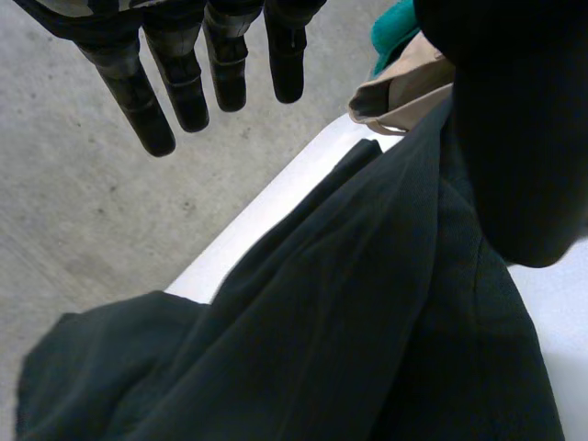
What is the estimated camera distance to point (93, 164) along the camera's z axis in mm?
535

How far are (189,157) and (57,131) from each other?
0.200 metres

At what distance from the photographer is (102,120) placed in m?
0.556

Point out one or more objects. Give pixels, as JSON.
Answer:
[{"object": "shirt", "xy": [322, 349]}]

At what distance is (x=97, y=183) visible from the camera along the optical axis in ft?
1.755

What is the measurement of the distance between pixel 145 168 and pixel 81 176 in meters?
0.095

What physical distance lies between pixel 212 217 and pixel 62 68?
1.044 feet

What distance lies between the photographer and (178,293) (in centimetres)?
48.8

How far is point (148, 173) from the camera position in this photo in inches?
23.09

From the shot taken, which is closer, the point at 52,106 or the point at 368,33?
the point at 52,106

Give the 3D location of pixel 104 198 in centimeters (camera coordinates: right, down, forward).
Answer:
(-28.5, -3.7, 53.6)

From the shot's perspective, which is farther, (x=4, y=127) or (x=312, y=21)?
(x=312, y=21)

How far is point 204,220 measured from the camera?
2.078ft

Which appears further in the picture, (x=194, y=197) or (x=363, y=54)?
(x=363, y=54)

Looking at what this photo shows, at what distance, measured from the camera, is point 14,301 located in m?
0.446

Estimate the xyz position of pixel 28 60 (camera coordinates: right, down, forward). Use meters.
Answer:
(-0.378, -0.233, 0.508)

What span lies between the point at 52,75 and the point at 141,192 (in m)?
0.207

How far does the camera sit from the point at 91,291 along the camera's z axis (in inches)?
19.74
